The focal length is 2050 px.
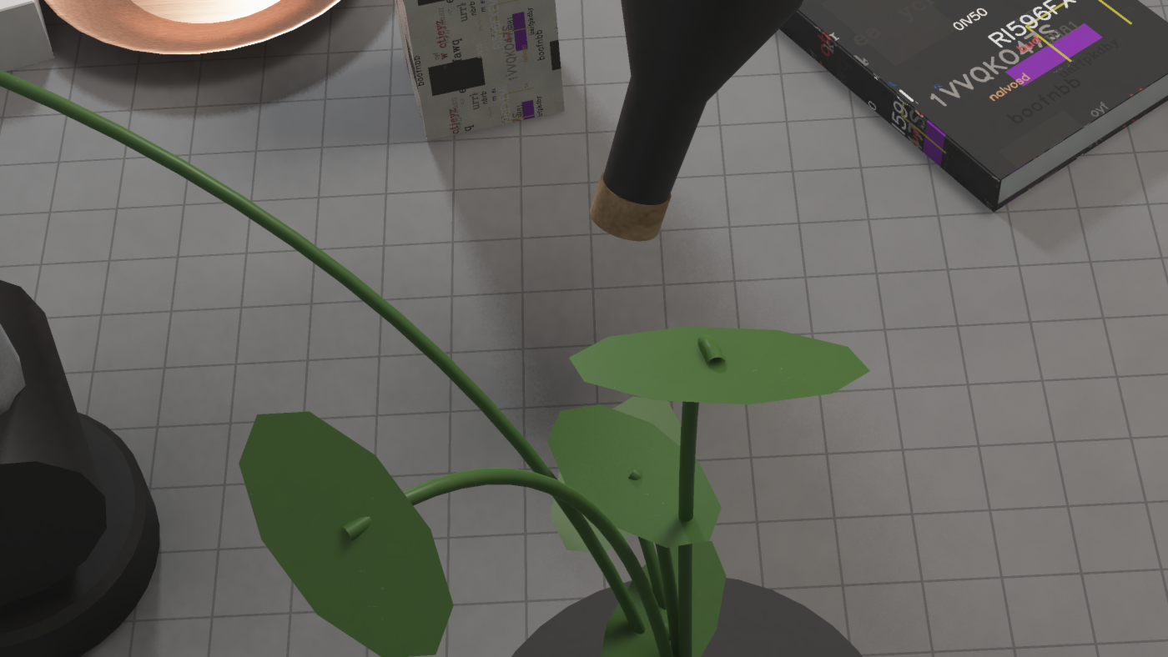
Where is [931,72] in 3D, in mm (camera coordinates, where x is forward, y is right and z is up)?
(1019, 173, 127)

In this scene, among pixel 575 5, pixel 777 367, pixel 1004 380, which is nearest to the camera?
pixel 777 367

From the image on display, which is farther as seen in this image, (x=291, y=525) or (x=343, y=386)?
(x=343, y=386)

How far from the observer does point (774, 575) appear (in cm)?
87.6

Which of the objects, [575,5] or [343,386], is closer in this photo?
[343,386]

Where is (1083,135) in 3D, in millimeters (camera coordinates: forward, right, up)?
(1002, 245, 95)

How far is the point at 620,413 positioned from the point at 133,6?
0.62m

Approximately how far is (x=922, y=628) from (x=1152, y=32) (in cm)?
35.4

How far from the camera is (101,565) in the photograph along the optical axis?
33.65 inches

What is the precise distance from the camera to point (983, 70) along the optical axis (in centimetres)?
101.8

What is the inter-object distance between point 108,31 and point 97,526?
1.148ft

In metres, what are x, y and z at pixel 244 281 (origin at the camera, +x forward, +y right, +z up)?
(0.990, -0.164, 0.023)

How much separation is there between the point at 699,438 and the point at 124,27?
39.6cm

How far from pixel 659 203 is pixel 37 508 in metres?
0.27

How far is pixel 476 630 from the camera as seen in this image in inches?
34.12

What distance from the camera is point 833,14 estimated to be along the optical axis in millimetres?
1047

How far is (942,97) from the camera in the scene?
3.308 ft

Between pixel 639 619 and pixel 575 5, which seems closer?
pixel 639 619

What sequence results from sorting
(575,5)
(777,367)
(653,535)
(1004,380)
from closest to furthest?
(777,367)
(653,535)
(1004,380)
(575,5)

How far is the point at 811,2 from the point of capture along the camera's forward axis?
3.455 feet

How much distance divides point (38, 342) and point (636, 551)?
266mm

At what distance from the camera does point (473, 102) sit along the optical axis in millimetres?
1025

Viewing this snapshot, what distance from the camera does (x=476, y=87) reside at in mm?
1018
